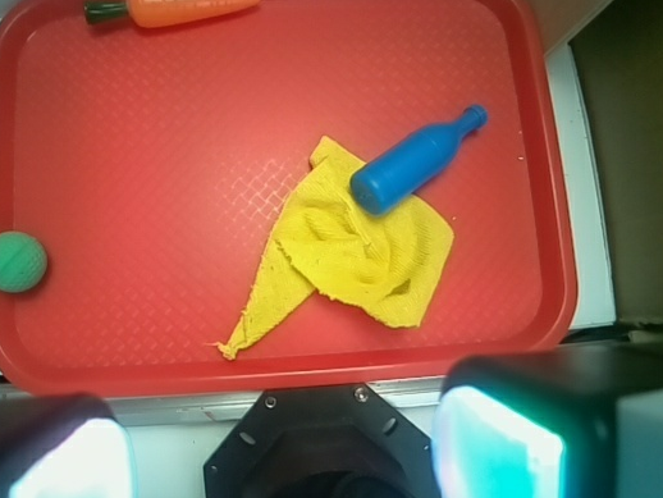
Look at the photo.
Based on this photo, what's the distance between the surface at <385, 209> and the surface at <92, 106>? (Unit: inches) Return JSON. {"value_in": 8.8}
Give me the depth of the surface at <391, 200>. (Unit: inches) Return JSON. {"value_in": 10.7}
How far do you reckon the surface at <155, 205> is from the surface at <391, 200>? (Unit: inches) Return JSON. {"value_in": 6.3}
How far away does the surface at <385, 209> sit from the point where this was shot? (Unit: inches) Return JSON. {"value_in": 10.8}
